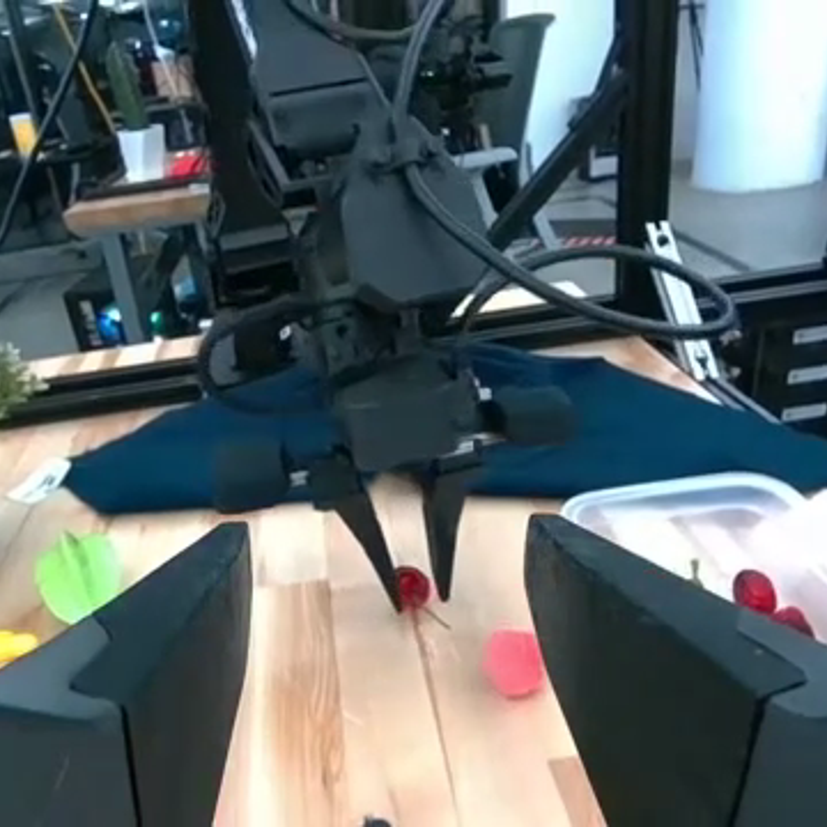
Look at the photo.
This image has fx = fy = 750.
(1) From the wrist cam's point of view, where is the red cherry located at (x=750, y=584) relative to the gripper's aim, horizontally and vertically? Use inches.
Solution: Shift 8.3 inches to the right and 6.0 inches down.
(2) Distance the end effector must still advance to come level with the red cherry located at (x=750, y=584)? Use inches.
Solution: About 9.1 inches.
